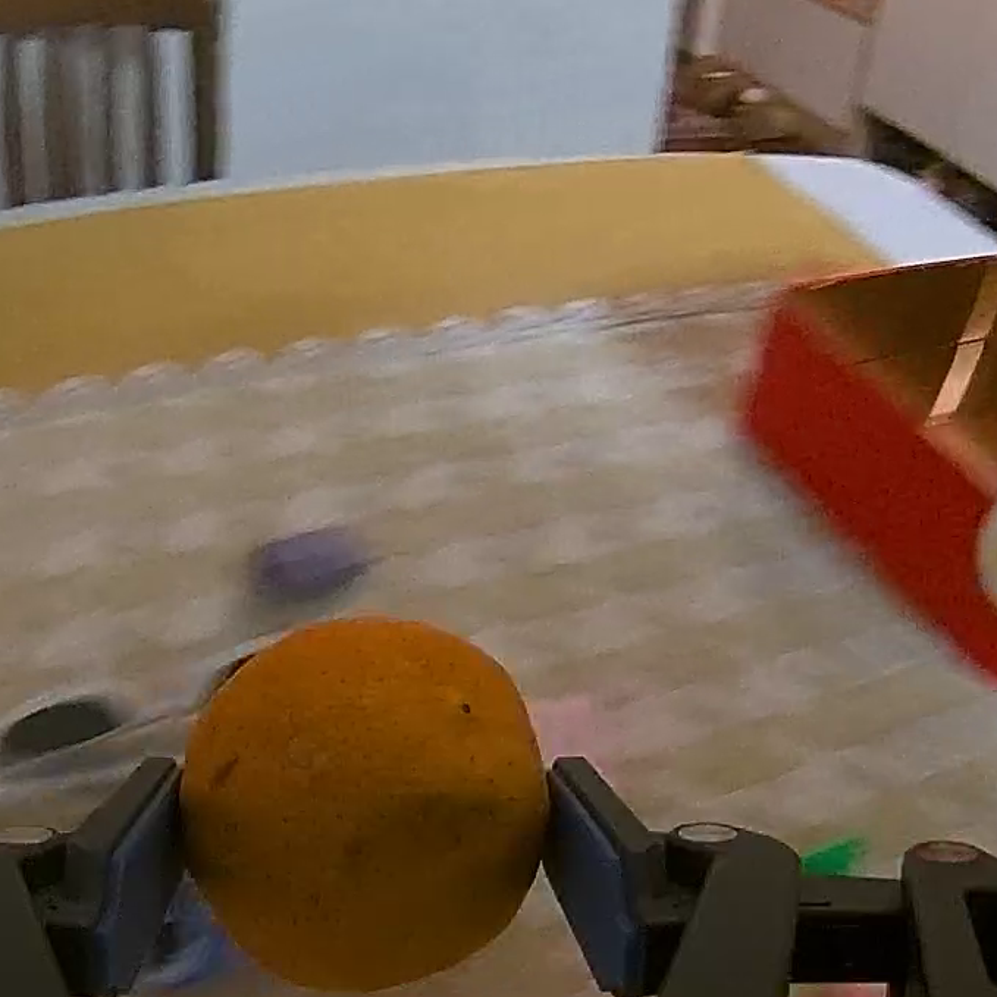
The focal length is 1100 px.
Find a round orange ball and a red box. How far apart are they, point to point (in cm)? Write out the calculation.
Round orange ball: at (363, 781), depth ≈ 12.8 cm
Red box: at (918, 450), depth ≈ 36.2 cm
Gap in the image plane ≈ 20.8 cm
Depth gap = 36.2 - 12.8 = 23.4 cm
Distance = sqrt(gap in the image plane^2 + depth gap^2) = sqrt(20.8^2 + 23.4^2) = 31.3 cm
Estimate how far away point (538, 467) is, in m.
0.434
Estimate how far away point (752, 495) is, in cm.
42.8
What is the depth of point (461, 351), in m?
0.493
